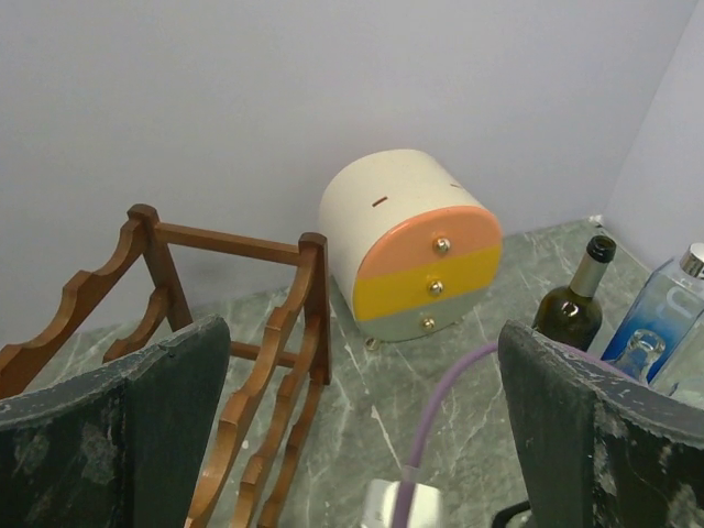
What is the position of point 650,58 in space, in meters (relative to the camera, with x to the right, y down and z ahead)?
(0.519, -0.357, 0.788)

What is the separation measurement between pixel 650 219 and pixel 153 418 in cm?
103.7

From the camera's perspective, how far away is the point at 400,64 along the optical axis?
2.178 feet

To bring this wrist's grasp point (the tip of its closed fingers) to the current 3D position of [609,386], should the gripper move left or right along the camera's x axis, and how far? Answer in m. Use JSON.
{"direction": "right", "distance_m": 0.046}

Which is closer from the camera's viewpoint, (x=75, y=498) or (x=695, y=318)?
(x=75, y=498)

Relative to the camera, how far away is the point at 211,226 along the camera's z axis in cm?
73.5

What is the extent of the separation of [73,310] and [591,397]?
49.4cm

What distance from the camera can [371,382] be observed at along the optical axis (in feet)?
2.290

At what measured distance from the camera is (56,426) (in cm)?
7.0

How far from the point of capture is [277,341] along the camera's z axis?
43.6 cm

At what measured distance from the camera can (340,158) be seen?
72.9 centimetres

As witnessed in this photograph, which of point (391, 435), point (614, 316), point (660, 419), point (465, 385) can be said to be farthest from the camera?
point (614, 316)

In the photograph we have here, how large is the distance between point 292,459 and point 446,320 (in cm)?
30.4

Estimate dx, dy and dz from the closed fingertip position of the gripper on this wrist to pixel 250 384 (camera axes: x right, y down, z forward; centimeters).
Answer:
(-9.0, 8.4, 26.1)

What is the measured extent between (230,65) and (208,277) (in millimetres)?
340

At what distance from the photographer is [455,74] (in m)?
0.699

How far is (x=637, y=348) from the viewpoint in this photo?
0.500 m

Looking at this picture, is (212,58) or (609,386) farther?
(212,58)

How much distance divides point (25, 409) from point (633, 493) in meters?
0.094

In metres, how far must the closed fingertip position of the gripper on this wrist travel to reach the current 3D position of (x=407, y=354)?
0.606

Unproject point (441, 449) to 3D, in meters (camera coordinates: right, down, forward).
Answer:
(0.120, 0.246, 0.621)

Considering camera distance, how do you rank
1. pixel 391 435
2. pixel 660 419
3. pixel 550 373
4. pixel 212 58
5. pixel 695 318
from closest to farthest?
pixel 660 419
pixel 550 373
pixel 695 318
pixel 212 58
pixel 391 435

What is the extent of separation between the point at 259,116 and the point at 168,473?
0.602m

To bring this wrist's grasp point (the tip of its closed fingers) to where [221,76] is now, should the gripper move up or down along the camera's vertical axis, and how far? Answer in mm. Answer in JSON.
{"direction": "up", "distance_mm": 253}

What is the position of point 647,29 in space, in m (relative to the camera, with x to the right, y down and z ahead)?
(0.487, -0.387, 0.747)

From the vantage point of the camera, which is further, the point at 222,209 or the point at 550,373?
the point at 222,209

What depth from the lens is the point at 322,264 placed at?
53.6cm
